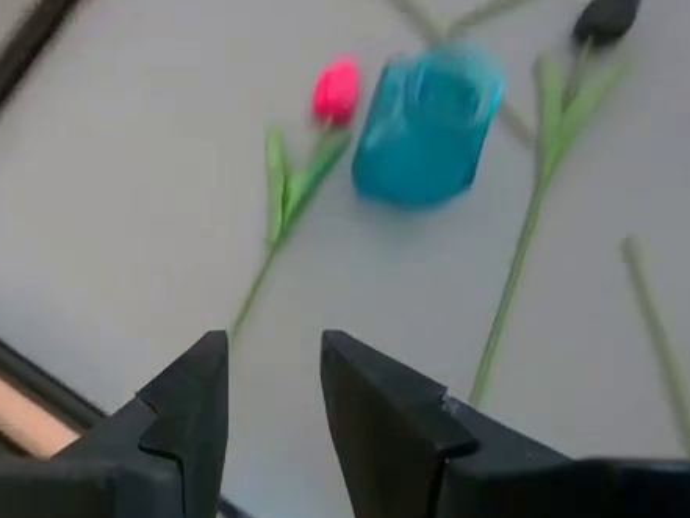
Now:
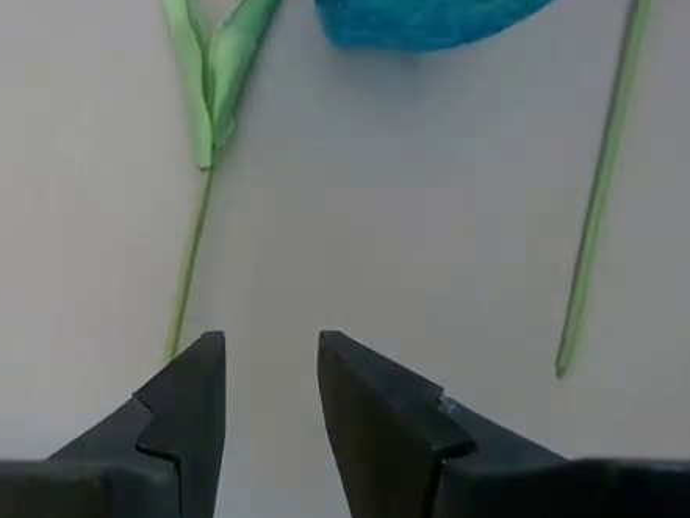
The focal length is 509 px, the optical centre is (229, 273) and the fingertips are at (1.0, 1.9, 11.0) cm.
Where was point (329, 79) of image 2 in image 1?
[354, 220]
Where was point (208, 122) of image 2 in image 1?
[280, 219]
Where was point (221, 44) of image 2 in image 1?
[296, 178]
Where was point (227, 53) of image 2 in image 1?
[299, 185]
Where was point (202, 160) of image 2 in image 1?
[270, 237]
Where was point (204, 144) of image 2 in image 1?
[274, 230]
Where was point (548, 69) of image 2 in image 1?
[481, 228]
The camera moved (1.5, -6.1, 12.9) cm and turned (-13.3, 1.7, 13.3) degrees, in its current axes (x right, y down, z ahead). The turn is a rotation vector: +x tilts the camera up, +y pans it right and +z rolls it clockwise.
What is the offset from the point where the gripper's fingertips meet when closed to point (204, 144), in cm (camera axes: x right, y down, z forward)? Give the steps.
In image 1: (274, 230)
Lens distortion: small
Corrected for the turn = (274, 230) rotated by (13.3, -1.7, -13.3) degrees = (235, 100)
Disparity in y = 100 − 144 = -44 px
Pixels from centre = 100 − 273 = -173 px
Depth = (focal length × move down − pixels from centre × move ahead) ÷ disparity = (509 × (-6.1) − (-173) × 12.9) ÷ (-44) = (-3104.9 − (-2231.7)) ÷ (-44) = -873.2 ÷ (-44) = 19.8 cm
Right of the camera = (x − centre x) × depth ÷ focal length = (204 − 229) × 19.8 ÷ 509 = -1.0 cm
Down from the camera = (y − centre y) × depth ÷ focal length = (144 − 273) × 19.8 ÷ 509 = -5.0 cm
From the fingertips = (right, down, depth) − fingertips = (-1.0, -5.0, 19.8) − (1.0, 1.9, 11.0) = (-2.0, -6.9, 8.8) cm
Is that point where the fingertips would close? no
